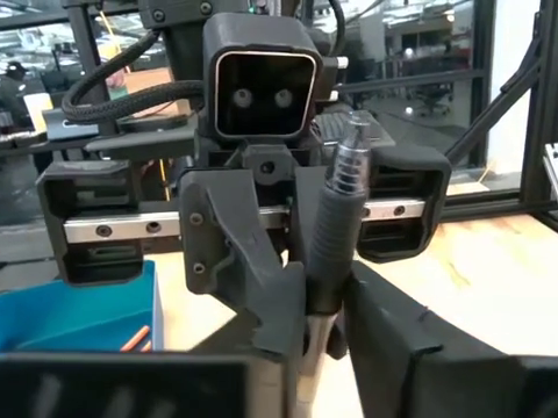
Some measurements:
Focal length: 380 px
pixel (x=380, y=95) z distance from camera: 137 inches
farther object (pixel (x=367, y=53) | pixel (x=224, y=246)): pixel (x=367, y=53)
pixel (x=391, y=337) camera distance: 3 inches
camera depth of pixel (x=299, y=289): 3 inches
pixel (x=292, y=311) z distance from camera: 3 inches
estimated depth of pixel (x=366, y=150): 3 inches
distance pixel (x=367, y=53) to pixel (x=299, y=289): 144 inches
